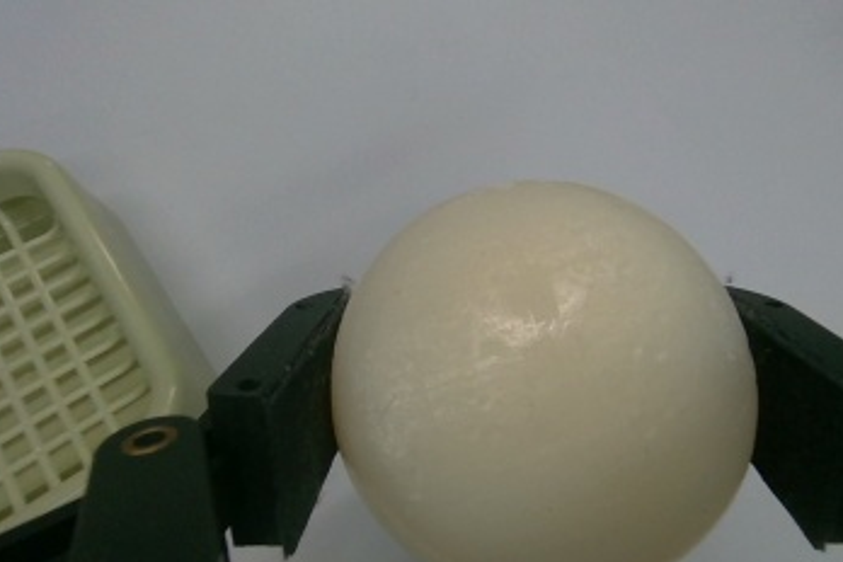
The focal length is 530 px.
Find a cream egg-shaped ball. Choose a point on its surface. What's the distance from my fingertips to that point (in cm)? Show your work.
Where the fingertips would meet: at (522, 325), depth ≈ 11.4 cm
Cream egg-shaped ball: at (543, 388), depth ≈ 6.8 cm
Ahead = object depth - fingertip depth = 6.8 - 11.4 = -4.6 cm
Right of the fingertips ≈ -0.1 cm
Down from the fingertips ≈ 0.5 cm
Distance = √(ahead² + right² + down²) = √((-4.6)² + (-0.1)² + 0.5²) = 4.6 cm
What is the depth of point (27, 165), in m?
0.167
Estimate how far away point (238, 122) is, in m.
0.220
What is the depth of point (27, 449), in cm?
14.3
